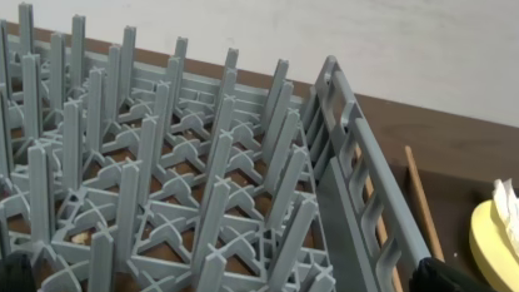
Estimate the distance from the camera to the dish rack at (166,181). (in centimetres) Digits only.
=> 34.7
right of the claw: the yellow plate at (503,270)? Return a boolean.
=> True
I need the approach-axis distance from the fingertips to the yellow plate. (in centimetres) Digits only.
=> 19.4
